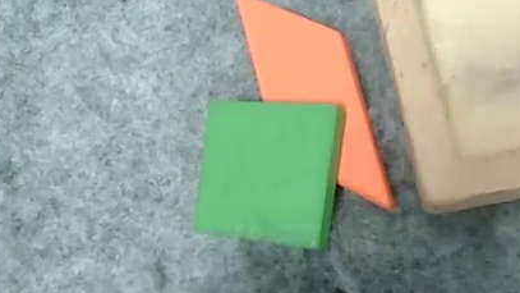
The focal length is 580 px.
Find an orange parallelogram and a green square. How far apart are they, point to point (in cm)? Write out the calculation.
Orange parallelogram: pixel (303, 58), depth ≈ 15.4 cm
Green square: pixel (271, 152), depth ≈ 14.4 cm
Difference in the image plane ≈ 2.8 cm
Depth difference = 15.4 - 14.4 = 1.0 cm
Distance = √(difference in the image plane² + depth difference²) = √(2.8² + 1.0²) = 3.0 cm
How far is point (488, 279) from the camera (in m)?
0.135
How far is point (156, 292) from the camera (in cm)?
15.4
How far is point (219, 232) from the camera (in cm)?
14.3
